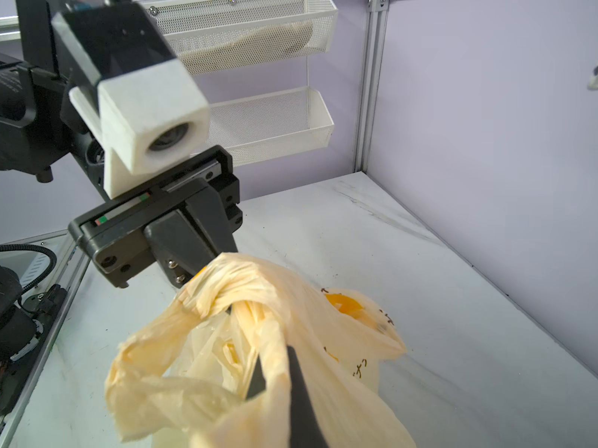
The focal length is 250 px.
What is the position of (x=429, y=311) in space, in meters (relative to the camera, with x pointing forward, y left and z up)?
(0.407, -0.194, -0.124)

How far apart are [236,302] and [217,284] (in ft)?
0.04

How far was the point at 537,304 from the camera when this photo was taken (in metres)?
0.41

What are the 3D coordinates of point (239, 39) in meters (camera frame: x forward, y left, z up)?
(0.376, 0.093, 0.269)

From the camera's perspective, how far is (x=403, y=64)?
0.53m

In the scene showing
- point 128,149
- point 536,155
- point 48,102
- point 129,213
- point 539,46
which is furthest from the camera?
point 536,155

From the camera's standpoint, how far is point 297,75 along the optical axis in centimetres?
56.2

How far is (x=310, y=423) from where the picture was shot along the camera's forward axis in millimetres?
62

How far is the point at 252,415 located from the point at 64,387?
0.45 m

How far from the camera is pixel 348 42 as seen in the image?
0.57 meters

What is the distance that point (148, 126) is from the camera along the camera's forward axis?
0.07 m

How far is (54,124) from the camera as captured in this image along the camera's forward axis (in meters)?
0.17

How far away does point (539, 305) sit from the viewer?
1.322 ft

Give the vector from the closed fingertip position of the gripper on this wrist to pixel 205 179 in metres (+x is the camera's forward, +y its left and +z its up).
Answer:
(0.061, 0.050, 0.075)

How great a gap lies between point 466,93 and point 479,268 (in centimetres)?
27.8

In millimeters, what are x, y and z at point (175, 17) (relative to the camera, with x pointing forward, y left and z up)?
(422, 223, 348)

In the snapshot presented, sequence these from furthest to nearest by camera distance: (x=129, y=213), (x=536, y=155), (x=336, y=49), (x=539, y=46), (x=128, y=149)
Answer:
(x=336, y=49), (x=536, y=155), (x=539, y=46), (x=129, y=213), (x=128, y=149)

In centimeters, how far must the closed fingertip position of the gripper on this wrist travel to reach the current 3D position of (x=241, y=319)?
2.2

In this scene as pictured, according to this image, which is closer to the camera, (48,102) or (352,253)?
(48,102)

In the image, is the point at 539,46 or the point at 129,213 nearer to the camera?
the point at 129,213

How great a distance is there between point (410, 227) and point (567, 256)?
0.733ft

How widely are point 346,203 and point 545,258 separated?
0.34 metres

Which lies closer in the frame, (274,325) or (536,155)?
(274,325)

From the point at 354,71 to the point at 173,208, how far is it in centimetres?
61.0

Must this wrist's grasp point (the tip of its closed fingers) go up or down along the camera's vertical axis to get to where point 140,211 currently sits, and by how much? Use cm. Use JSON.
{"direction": "up", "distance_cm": 5.4}

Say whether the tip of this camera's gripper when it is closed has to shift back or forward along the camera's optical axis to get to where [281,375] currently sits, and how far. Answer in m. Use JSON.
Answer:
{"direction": "back", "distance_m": 0.019}

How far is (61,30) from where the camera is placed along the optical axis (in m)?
0.07
